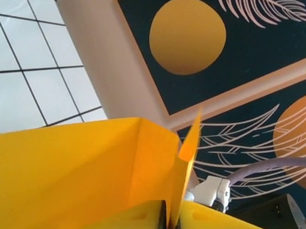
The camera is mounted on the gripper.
How much farther into the scene does point 207,59 lie than point 19,117 in mm? A rough figure will do.
~230 millimetres.
How much farther into the scene does point 104,19 lie than point 88,108 in mm? A rough figure will do.
~106 millimetres.
Say the depth of point 243,114. Use mm. A rough figure will do.
~671 millimetres.
Where along the depth axis is point 286,117, counting from the camera in mm? A rough figure will do.
~643 millimetres.
